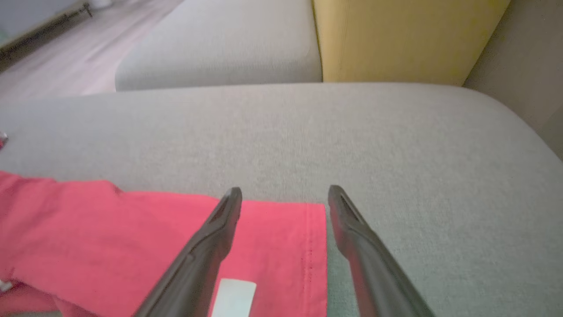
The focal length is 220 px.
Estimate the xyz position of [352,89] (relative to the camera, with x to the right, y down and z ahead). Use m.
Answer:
(0.120, -0.146, 0.361)

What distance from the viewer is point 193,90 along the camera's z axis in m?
0.38

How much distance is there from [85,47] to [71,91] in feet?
2.60

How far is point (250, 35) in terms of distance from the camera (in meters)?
0.56

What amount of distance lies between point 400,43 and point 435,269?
0.41 metres

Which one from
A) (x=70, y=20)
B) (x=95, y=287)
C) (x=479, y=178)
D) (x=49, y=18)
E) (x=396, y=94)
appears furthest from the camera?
(x=70, y=20)

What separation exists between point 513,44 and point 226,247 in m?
0.58

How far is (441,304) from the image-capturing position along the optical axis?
0.16 m

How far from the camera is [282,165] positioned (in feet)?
0.81

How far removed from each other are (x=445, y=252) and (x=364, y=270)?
0.17m

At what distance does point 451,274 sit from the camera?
17.5 centimetres

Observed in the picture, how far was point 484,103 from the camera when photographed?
332mm

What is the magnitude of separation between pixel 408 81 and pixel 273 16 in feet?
1.47

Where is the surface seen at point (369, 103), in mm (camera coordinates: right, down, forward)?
(133, -110, 326)

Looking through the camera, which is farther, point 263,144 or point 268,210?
point 263,144

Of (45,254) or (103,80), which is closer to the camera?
(45,254)

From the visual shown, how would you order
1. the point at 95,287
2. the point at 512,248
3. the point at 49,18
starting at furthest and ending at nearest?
the point at 49,18 → the point at 512,248 → the point at 95,287

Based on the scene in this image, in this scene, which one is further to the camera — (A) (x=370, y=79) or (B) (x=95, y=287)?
(A) (x=370, y=79)

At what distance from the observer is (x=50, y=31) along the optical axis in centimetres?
212.2

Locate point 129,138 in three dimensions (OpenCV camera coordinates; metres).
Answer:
(-0.211, -0.052, 0.298)

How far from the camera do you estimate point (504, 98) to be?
0.39 meters

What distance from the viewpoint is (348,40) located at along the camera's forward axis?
0.42 m

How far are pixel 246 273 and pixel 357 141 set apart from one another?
0.651 ft
